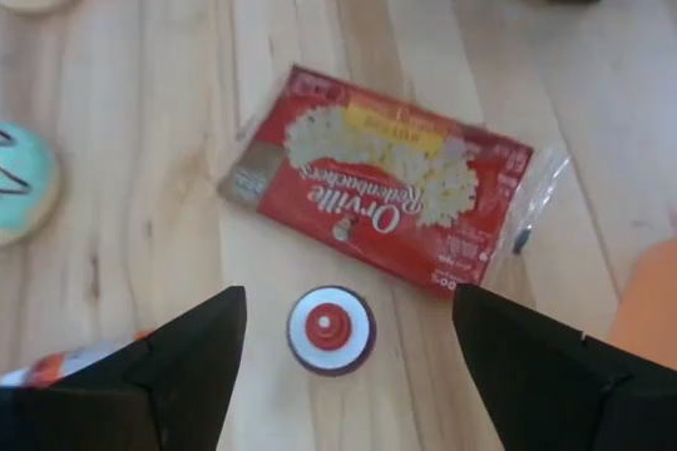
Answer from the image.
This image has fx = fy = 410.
Can you tell which is nearer the fingertips, the red popcorn bag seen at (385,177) or the white cap? The white cap, it's closer.
